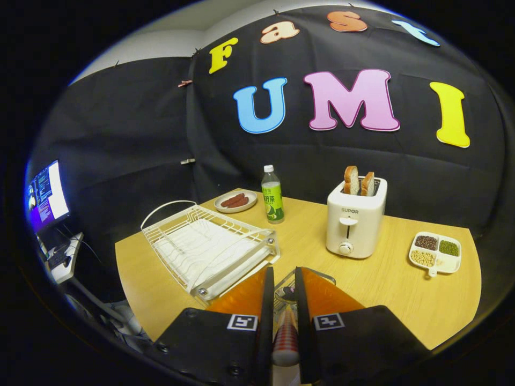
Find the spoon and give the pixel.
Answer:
(287,335)

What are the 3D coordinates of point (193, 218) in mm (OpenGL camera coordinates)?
(-267, -116, -686)

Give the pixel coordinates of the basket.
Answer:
(286, 292)

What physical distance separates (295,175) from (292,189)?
0.295 feet

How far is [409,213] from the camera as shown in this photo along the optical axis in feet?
1.588

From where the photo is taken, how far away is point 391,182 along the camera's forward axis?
505mm

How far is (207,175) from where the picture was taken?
4.063 feet

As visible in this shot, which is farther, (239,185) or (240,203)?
(239,185)

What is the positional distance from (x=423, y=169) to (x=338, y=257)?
47.5 centimetres

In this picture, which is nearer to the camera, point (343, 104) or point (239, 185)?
point (343, 104)

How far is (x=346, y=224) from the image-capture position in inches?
11.61

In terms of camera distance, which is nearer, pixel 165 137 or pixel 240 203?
pixel 240 203

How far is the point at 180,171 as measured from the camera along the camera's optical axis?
45.98 inches

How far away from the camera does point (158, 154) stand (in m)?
1.032

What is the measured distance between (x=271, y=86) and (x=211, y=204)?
718 mm

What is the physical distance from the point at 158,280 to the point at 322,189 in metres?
0.719

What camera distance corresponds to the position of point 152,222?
3.324 ft

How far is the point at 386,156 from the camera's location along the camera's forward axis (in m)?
0.487

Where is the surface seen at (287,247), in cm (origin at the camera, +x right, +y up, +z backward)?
(7.5, -16.8, -44.6)
